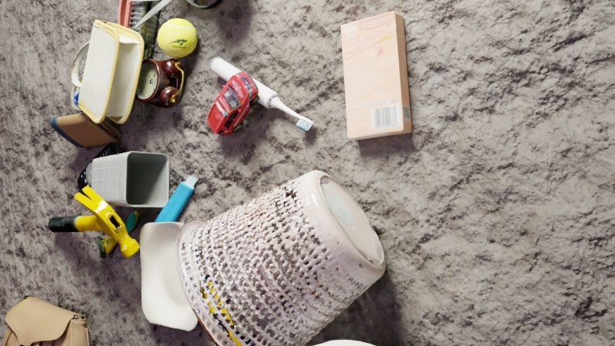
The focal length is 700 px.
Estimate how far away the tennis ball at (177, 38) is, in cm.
116.1
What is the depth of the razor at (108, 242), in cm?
122.8
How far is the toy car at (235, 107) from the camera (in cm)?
105.2
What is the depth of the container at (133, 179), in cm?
118.9
